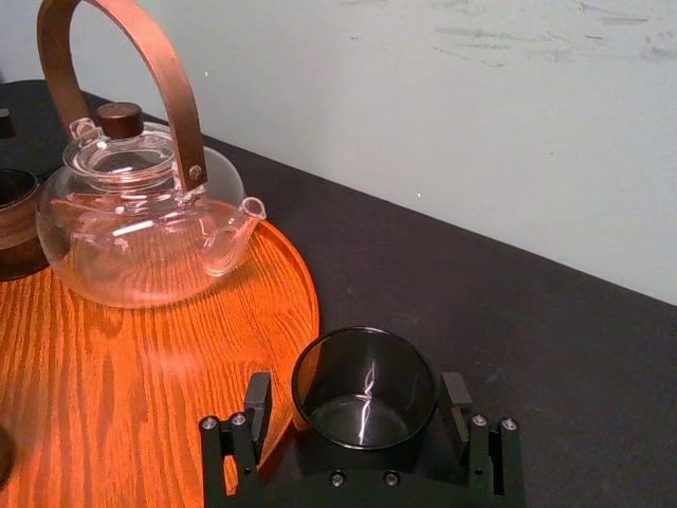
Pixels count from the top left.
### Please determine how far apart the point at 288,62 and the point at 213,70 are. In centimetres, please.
It's about 12.0 cm.

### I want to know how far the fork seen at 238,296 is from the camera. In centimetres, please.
I can't answer that: there isn't a fork in the photo.

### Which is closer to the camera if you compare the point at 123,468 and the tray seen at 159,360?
The point at 123,468 is closer.

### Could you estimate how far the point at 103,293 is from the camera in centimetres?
I'd say 27.1 cm.

